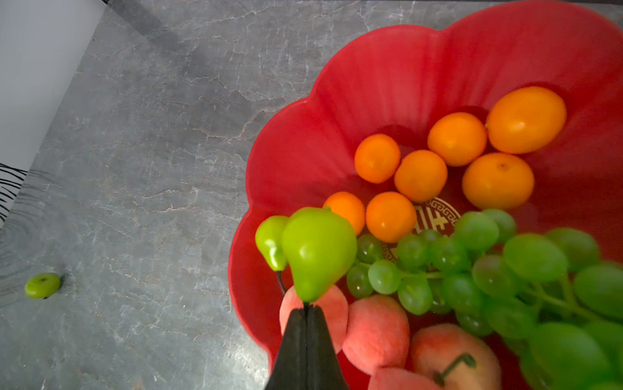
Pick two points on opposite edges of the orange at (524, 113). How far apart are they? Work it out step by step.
Physical span ≈ 3.2 cm
Endpoints: (519, 89), (534, 150)
Span in pixels = √((534 - 519)² + (150 - 89)²) = 63 px
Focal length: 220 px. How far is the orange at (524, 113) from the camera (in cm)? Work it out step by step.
Depth = focal length × physical span / span in pixels = 220 × 3.2 / 63 = 11.2 cm
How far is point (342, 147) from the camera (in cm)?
17.8
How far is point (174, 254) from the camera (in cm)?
24.5
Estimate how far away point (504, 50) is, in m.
0.12
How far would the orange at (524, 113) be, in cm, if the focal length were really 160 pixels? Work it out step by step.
Depth = focal length × physical span / span in pixels = 160 × 3.2 / 63 = 8.1 cm
